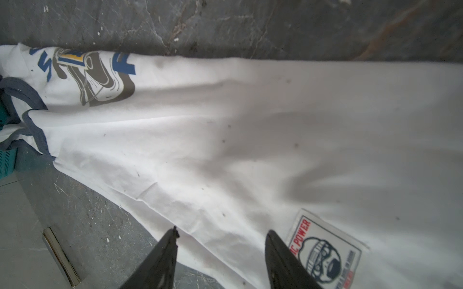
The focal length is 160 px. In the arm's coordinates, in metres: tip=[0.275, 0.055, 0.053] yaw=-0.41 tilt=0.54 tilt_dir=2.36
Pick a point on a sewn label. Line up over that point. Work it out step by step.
Sewn label: at (326, 249)
Where the gripper would land: (241, 204)
Offset right in the picture: about 0.056 m
Offset up in the picture: about -0.011 m
Picture right, in the arm's axes = (cos(yaw), sin(yaw)) = (cos(-0.41), sin(-0.41)) = (0.917, -0.399)
Picture up, in the arm's axes = (-sin(yaw), cos(yaw)) = (0.399, 0.917)
Move = offset right * picture right + offset up * picture up = 0.056 * (0.917, -0.399) + (-0.011) * (0.399, 0.917) = (0.047, -0.032) m
Goal = tip + move = (0.275, 0.055) + (0.047, -0.032) = (0.322, 0.023) m
Distance to move = sqrt(0.047^2 + (-0.032)^2) = 0.057 m
Lined up before the move (within 0.02 m)? 0.057 >= 0.02, so no
